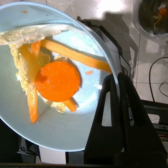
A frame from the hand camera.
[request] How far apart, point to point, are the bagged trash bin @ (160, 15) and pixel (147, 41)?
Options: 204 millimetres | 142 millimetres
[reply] 204 millimetres
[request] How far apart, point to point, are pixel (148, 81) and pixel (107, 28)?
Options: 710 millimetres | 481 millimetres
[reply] 481 millimetres
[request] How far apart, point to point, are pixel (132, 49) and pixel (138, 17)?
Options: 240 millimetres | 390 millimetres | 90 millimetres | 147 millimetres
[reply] 390 millimetres
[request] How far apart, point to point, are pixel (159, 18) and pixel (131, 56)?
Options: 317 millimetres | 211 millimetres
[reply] 317 millimetres
